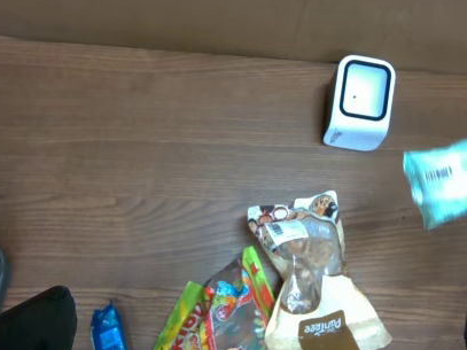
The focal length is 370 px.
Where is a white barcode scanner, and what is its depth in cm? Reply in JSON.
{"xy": [360, 100], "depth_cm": 55.1}
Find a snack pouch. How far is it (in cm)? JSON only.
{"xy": [325, 324], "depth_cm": 47.5}
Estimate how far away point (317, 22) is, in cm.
57.0
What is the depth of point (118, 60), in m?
0.594
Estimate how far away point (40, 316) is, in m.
0.077
